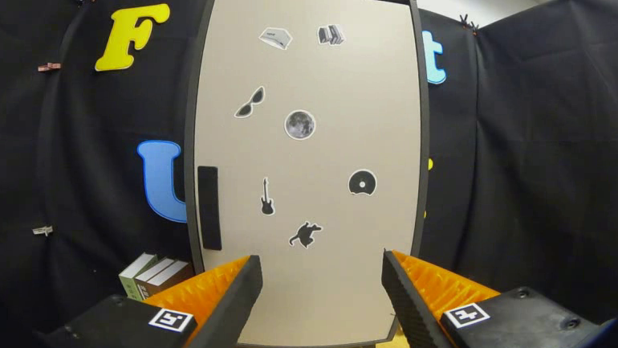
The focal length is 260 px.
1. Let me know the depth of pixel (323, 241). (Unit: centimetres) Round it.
37 centimetres
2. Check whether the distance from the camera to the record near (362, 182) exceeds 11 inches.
yes
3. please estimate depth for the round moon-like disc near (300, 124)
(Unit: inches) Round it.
14 inches
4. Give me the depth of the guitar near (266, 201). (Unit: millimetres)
362 millimetres
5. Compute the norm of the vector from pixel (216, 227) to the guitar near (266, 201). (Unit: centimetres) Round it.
9 centimetres
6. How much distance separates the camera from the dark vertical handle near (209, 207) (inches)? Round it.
14 inches
